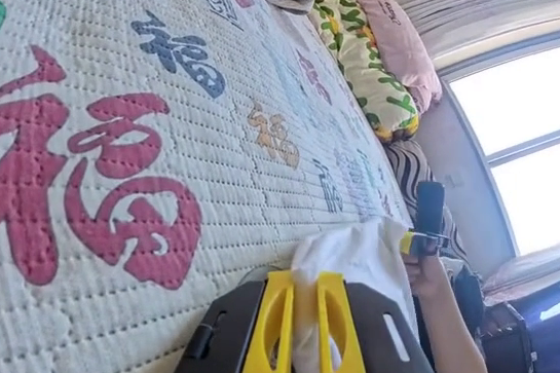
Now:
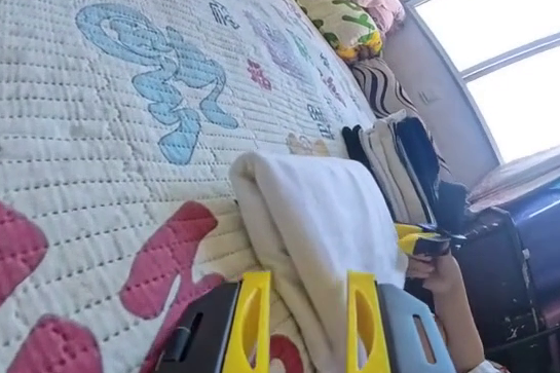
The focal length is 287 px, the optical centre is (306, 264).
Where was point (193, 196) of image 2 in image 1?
out of view
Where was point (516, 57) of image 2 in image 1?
[542, 144]
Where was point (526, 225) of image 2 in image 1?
[537, 329]
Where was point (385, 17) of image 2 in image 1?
[425, 98]
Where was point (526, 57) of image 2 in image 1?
[551, 145]
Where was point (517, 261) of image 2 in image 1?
[524, 362]
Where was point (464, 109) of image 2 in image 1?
[488, 196]
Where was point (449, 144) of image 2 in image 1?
[470, 233]
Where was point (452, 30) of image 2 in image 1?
[484, 111]
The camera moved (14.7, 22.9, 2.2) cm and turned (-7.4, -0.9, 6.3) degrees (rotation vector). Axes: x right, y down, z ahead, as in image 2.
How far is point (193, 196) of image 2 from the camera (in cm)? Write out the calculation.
Same point in image 1: out of view, so can't triangulate
Depth by eye ≈ 18.3 cm
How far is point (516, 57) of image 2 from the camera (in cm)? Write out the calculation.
Same point in image 1: (542, 144)
Lens distortion: too large to triangulate
Depth by eye ≈ 144.5 cm
